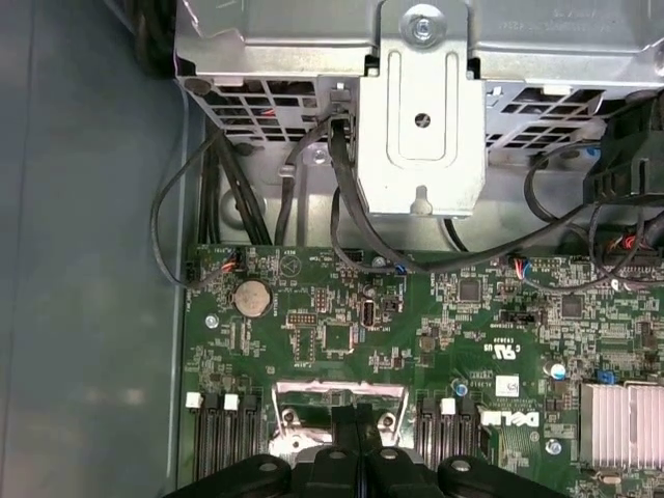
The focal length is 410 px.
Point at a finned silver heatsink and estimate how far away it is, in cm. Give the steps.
Position in the image: (623, 420)
Edges: (621, 386), (621, 468)
Span in the image = 468 - 386 = 82 px
True span ≈ 4.4 cm
Depth = focal length × true span / span in the image = 410 × 4.4 / 82 = 22.0 cm
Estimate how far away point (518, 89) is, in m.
0.17
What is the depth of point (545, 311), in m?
0.23
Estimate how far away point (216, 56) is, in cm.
16.0
